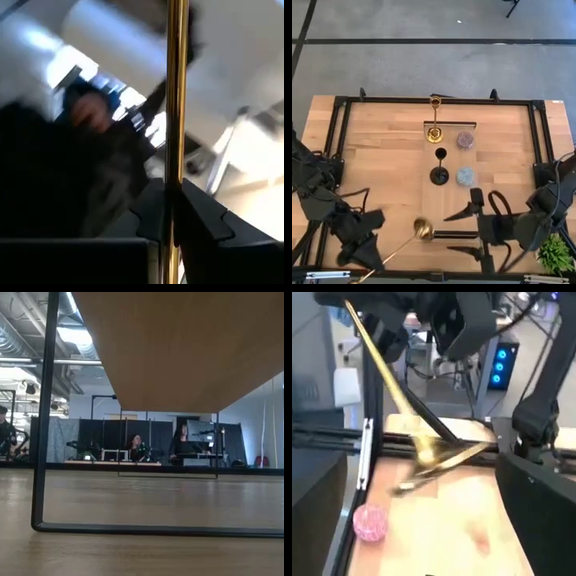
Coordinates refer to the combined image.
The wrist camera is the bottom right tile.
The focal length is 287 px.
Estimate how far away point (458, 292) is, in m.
0.23
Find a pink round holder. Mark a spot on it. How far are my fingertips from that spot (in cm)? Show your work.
Where the fingertips would meet: pixel (426, 464), depth ≈ 10.9 cm
Pink round holder: pixel (371, 521), depth ≈ 49.9 cm
Forward = object depth - fingertip depth = 49.9 - 10.9 = 39.0 cm
Right of the fingertips ≈ -5.9 cm
Down from the fingertips ≈ 16.7 cm
Distance = √(forward² + right² + down²) = √(39.0² + (-5.9)² + 16.7²) = 42.8 cm
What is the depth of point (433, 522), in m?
0.55
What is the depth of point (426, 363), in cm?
285.2
